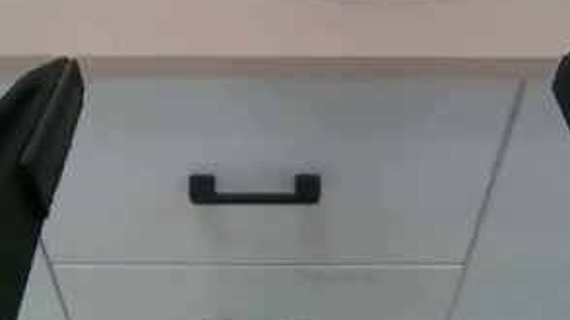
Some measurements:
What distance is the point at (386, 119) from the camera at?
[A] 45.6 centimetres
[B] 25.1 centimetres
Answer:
A
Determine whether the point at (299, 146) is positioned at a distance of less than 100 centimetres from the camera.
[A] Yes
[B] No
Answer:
A
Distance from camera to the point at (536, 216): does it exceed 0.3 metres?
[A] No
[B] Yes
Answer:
B
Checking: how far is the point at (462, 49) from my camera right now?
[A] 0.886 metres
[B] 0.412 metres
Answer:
B
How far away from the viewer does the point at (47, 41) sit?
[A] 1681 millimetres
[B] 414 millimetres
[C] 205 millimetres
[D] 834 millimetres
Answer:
B
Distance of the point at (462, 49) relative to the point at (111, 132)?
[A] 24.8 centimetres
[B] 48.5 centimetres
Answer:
A
